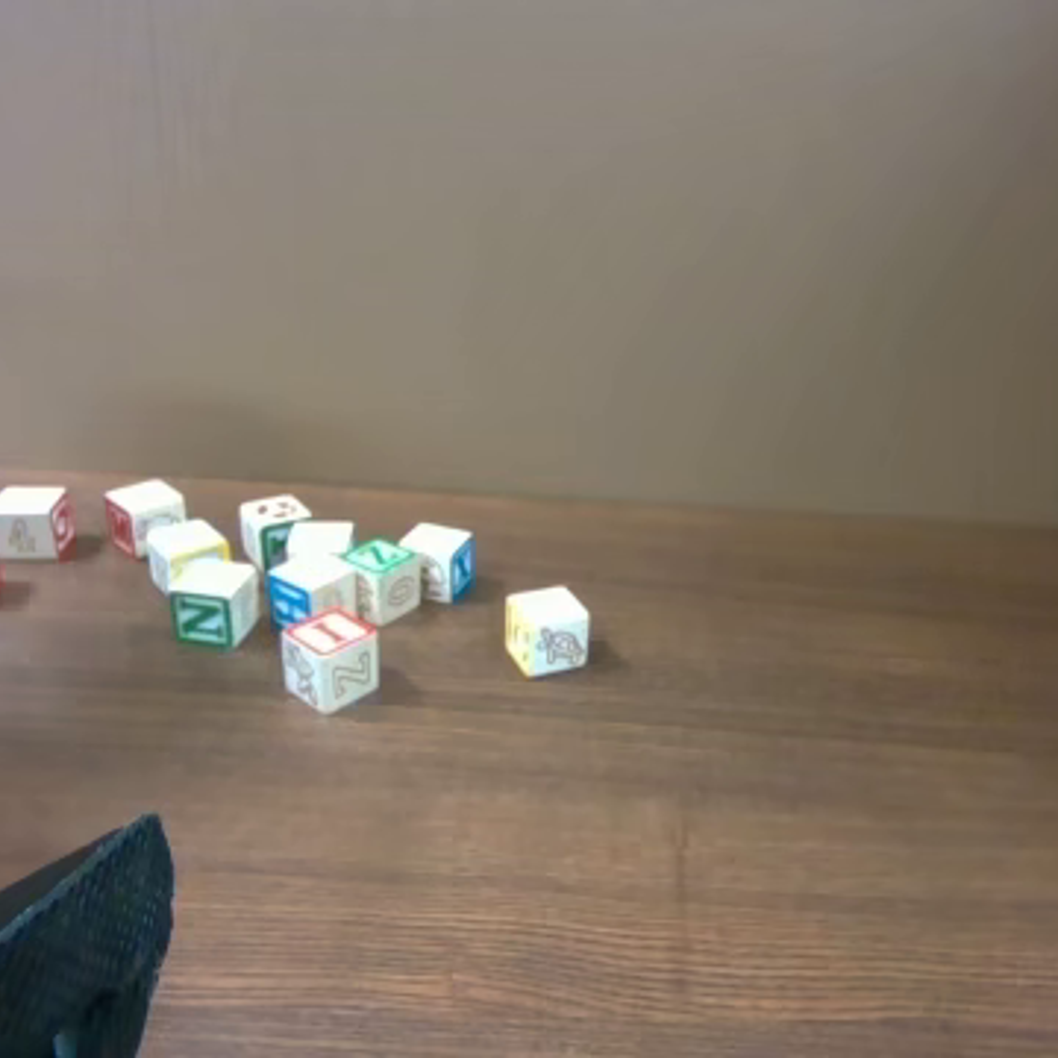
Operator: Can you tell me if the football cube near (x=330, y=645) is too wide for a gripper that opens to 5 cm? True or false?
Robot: False
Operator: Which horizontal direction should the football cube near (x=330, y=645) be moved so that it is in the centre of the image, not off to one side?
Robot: Right
